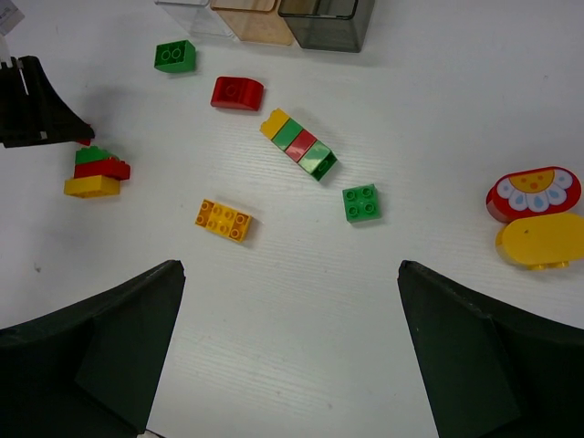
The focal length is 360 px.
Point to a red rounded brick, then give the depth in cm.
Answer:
(534, 192), 28.8 cm

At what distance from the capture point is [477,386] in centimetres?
8.5

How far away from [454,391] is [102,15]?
655 mm

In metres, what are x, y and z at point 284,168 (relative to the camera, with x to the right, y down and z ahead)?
(-0.005, -0.055, 0.401)

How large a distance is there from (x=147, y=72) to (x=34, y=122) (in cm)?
15.7

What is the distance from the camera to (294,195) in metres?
0.391

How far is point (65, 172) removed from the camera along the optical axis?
20.31 inches

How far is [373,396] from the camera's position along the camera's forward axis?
0.334 m

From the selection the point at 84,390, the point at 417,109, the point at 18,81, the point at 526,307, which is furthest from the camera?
the point at 18,81

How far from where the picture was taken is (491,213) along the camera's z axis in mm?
319

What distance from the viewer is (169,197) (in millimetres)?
447

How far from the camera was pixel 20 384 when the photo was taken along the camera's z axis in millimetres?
63

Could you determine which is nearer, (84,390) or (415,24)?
(84,390)

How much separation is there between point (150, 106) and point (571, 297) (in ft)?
1.666

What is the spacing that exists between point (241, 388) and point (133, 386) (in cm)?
30.4

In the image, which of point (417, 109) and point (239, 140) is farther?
point (239, 140)

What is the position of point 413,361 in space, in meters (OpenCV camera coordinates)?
(0.115, 0.132, 0.327)

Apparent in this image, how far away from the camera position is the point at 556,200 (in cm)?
28.2
